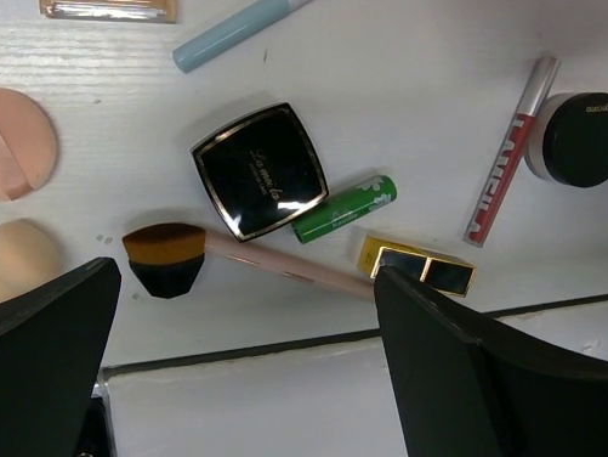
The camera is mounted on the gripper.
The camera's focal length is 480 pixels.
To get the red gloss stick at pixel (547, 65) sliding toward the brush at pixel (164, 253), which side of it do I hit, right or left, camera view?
right
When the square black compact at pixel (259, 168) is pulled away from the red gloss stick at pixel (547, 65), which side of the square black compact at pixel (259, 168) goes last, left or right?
right
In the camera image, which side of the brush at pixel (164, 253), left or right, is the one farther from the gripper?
left
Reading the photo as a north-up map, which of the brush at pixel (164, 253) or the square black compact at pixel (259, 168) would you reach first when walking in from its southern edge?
the brush
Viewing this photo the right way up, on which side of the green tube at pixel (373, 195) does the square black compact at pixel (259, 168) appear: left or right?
left
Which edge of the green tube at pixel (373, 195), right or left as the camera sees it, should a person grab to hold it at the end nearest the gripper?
left
